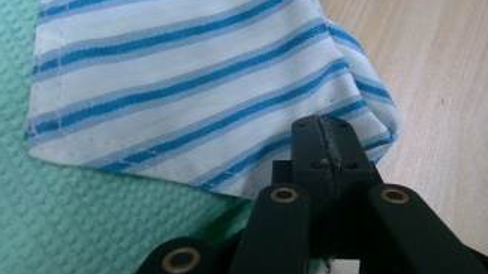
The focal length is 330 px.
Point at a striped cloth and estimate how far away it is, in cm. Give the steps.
Location: (193, 53)
Opposite edges: (33, 70), (371, 70)
Apparent size = 371 − 33 = 338 px
Real size ≈ 11.7 cm
Distance = focal length × real size ÷ apparent size = 330 × 11.7 ÷ 338 = 11.4 cm
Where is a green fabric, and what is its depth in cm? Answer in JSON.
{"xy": [71, 223], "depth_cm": 10.1}
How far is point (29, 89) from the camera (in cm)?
11.1
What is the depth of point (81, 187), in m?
0.104
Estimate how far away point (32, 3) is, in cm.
12.0
